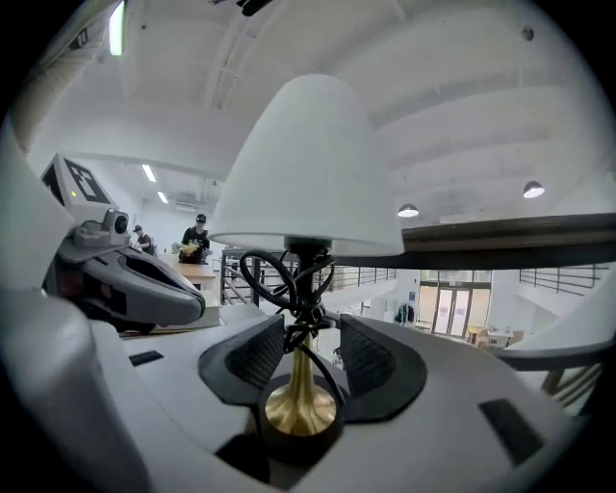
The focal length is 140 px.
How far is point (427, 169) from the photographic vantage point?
3307mm

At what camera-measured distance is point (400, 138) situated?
2674mm

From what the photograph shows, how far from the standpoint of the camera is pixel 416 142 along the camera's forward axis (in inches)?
104.22

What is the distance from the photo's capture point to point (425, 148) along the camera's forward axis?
2689mm

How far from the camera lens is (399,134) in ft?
8.49

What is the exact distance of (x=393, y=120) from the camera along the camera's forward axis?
2275 millimetres

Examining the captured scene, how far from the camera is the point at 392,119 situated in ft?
7.41

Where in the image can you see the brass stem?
(300, 386)

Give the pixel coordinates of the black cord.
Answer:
(280,280)
